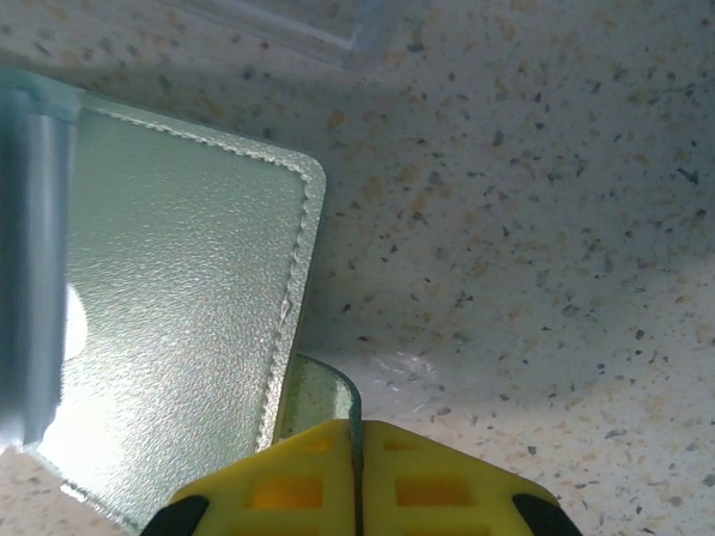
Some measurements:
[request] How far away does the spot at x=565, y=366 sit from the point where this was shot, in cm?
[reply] The depth is 11.6 cm.
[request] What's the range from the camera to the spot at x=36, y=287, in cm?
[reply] Depth: 11.1 cm.
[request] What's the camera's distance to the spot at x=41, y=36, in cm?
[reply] 10.4 cm.
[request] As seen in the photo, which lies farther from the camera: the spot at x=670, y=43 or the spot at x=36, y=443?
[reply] Looks like the spot at x=36, y=443.
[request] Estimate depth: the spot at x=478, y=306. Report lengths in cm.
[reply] That's 11.4 cm.
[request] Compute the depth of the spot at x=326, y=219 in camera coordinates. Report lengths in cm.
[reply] Approximately 11.0 cm.
